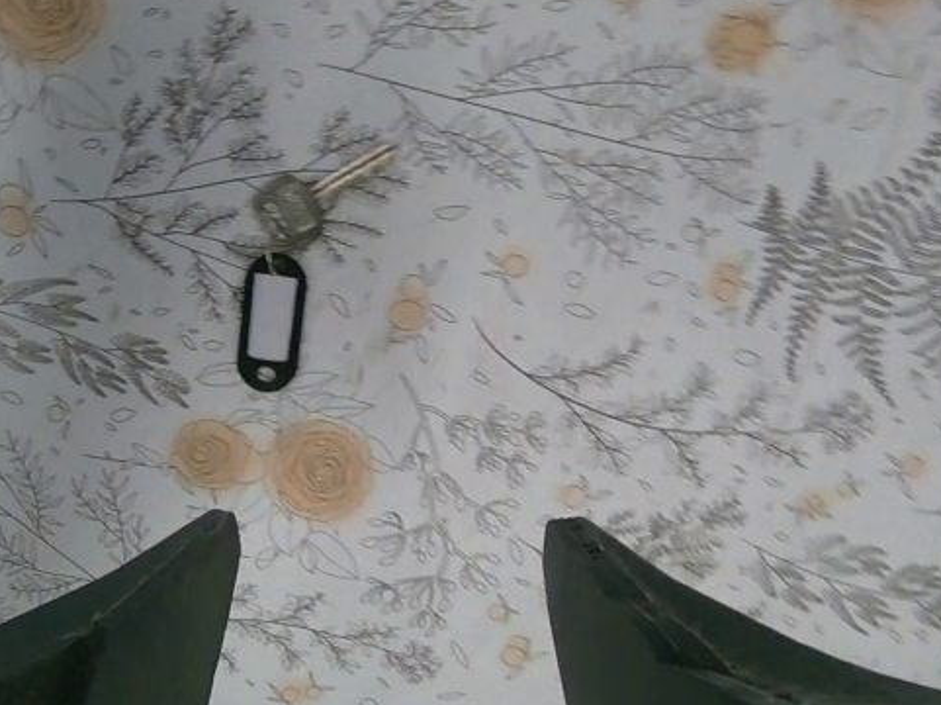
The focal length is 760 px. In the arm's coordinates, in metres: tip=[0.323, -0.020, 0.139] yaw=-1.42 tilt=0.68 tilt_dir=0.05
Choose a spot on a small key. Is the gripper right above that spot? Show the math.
Small key: pixel (290, 206)
Spot straight below the gripper: (364, 416)
Error right in the image ≈ -0.024 m
Error up in the image ≈ 0.073 m
Image right, in the arm's axes = (cos(yaw), sin(yaw)) = (cos(-1.42), sin(-1.42)) = (0.150, -0.989)
Image up, in the arm's axes = (-sin(yaw), cos(yaw)) = (0.989, 0.150)
Move = error right · image right + error up · image up = -0.024 · (0.150, -0.989) + 0.073 · (0.989, 0.150) = (0.069, 0.035) m
New position = tip + move = (0.323, -0.020) + (0.069, 0.035) = (0.392, 0.015) m
Distance to move = √(0.069² + 0.035²) = 0.077 m
Lined up (within 0.02 m)? 0.077 ≥ 0.02, so no
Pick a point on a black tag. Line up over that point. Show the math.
Black tag: pixel (272, 314)
Spot straight below the gripper: (364, 416)
Error right in the image ≈ -0.032 m
Error up in the image ≈ 0.037 m
Image right, in the arm's axes = (cos(yaw), sin(yaw)) = (cos(-1.42), sin(-1.42)) = (0.150, -0.989)
Image up, in the arm's axes = (-sin(yaw), cos(yaw)) = (0.989, 0.150)
Move = error right · image right + error up · image up = -0.032 · (0.150, -0.989) + 0.037 · (0.989, 0.150) = (0.032, 0.037) m
New position = tip + move = (0.323, -0.020) + (0.032, 0.037) = (0.355, 0.017) m
Distance to move = √(0.032² + 0.037²) = 0.049 m
Lined up before moving (within 0.02 m)? 0.049 ≥ 0.02, so no
